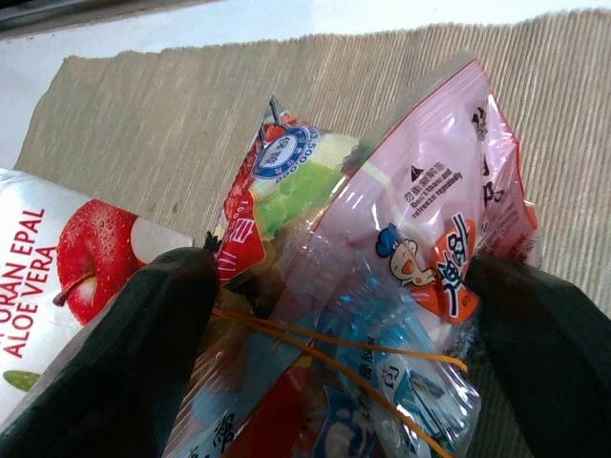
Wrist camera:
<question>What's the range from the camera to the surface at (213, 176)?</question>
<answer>0.160 meters.</answer>
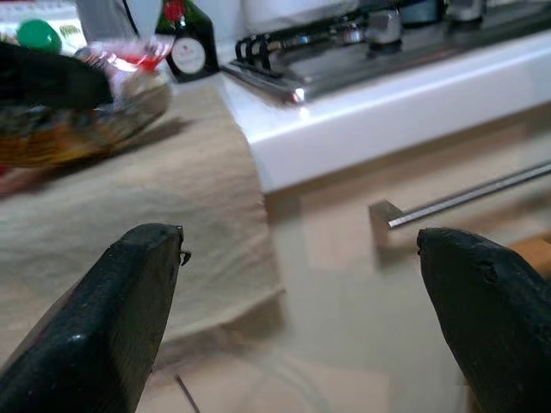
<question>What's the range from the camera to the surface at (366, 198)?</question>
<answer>0.252 meters.</answer>
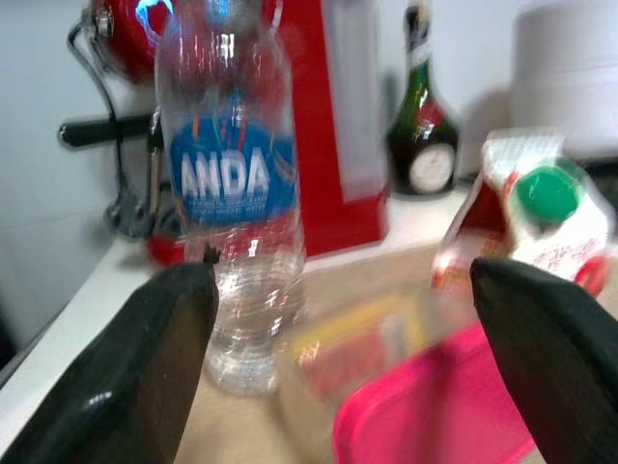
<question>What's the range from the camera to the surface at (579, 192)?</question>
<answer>0.187 meters.</answer>
